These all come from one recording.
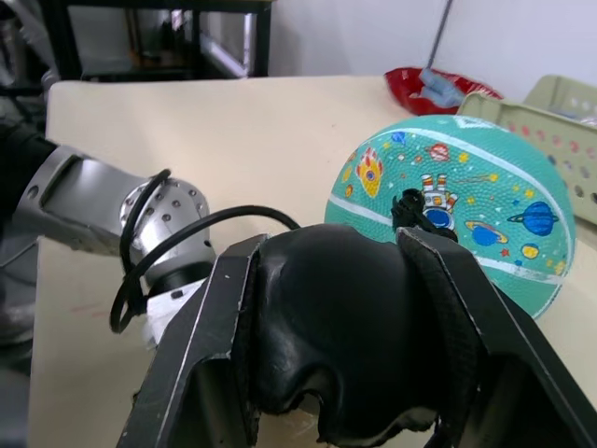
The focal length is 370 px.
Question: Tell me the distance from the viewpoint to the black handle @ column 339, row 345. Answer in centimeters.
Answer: 6.5

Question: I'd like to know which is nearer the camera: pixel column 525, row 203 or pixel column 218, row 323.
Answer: pixel column 218, row 323

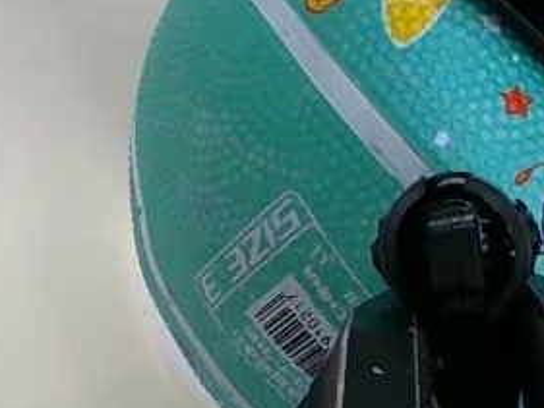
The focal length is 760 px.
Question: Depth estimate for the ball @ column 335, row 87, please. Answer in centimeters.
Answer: 11.8

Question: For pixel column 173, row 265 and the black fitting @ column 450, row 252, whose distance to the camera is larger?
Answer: pixel column 173, row 265

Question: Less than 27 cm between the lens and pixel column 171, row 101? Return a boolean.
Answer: true

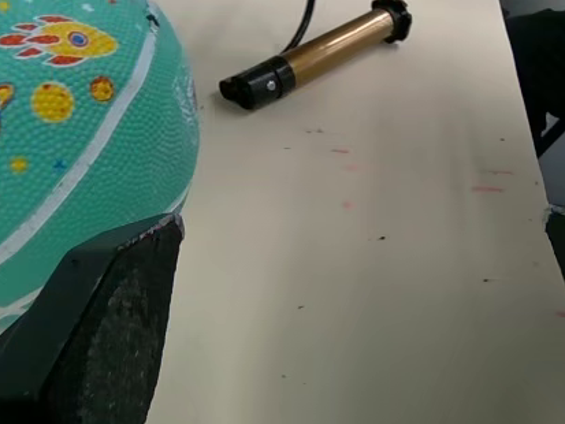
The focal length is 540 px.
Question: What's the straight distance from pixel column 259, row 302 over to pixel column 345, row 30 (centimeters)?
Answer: 25.8

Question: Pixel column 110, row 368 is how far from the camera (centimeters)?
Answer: 7.1

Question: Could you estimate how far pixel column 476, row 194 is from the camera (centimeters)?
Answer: 33.4

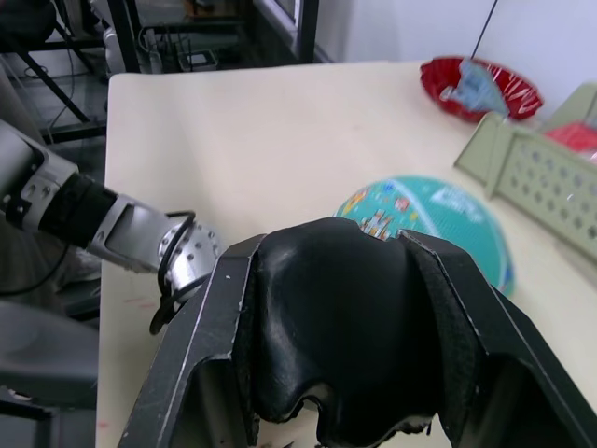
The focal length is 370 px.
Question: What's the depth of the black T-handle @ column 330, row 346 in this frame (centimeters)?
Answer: 6.7

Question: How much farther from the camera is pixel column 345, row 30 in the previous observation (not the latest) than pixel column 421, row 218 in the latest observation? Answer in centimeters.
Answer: 15.6

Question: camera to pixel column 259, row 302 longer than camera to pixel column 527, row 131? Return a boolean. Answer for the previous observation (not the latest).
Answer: false

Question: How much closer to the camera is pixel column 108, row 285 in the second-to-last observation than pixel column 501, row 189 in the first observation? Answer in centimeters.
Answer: 13.4

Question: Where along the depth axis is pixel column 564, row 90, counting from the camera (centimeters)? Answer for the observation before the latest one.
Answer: 86.6

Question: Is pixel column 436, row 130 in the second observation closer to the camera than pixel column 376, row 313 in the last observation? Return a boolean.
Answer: false

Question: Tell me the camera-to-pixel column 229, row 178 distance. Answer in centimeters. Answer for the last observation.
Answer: 52.6

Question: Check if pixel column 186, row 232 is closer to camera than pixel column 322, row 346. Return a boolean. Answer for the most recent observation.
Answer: false

